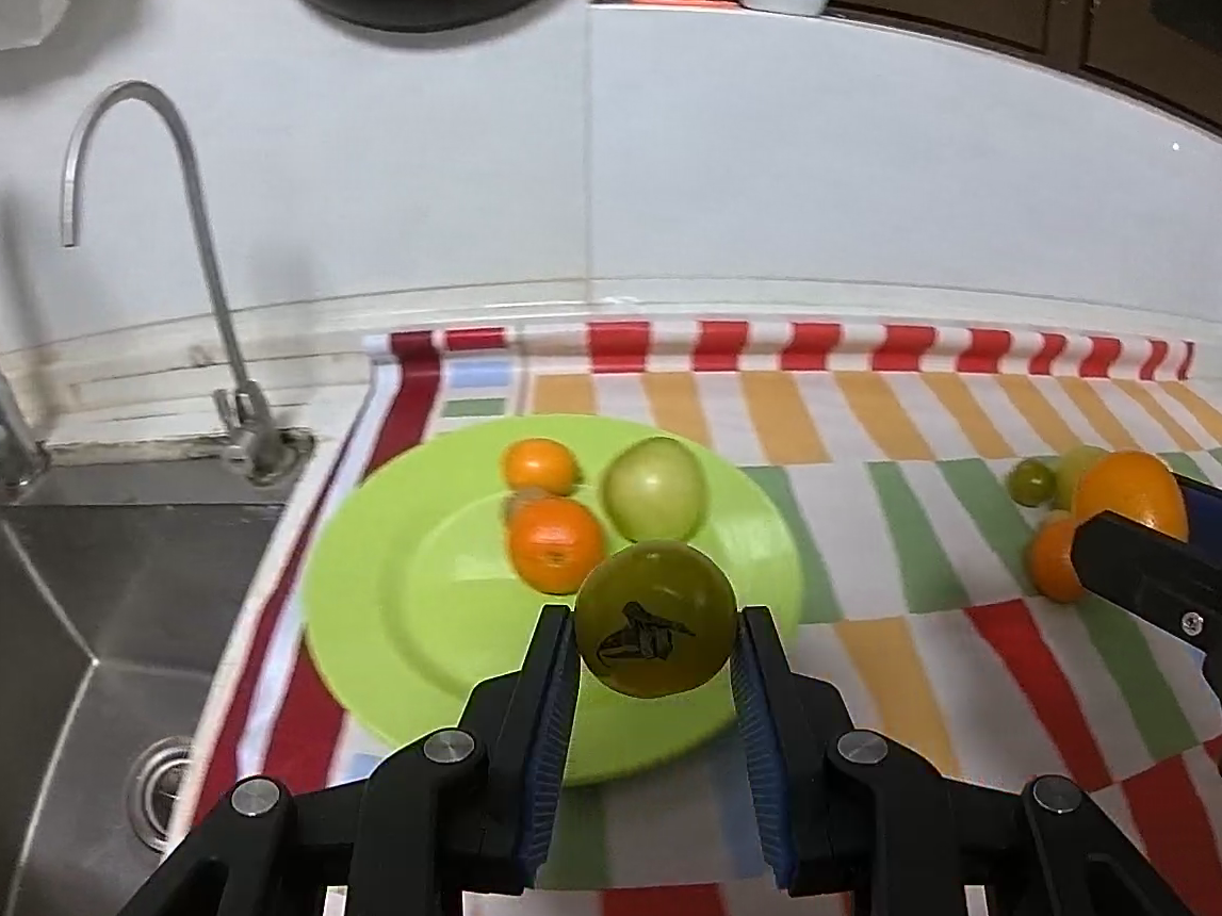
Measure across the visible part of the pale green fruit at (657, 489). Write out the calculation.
Actual size: about 4.9 cm
Endpoints: (599, 489), (707, 489)
Apparent size = 707 - 599 = 108 px
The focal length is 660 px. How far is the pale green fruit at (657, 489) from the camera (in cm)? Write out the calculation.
Depth = focal length * actual size / apparent size = 660 * 4.9 / 108 = 29.9 cm
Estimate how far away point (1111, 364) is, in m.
0.478
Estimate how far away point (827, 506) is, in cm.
34.3
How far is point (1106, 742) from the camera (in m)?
0.217
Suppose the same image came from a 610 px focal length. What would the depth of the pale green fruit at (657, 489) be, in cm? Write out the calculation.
Depth = focal length * actual size / apparent size = 610 * 4.9 / 108 = 27.7 cm
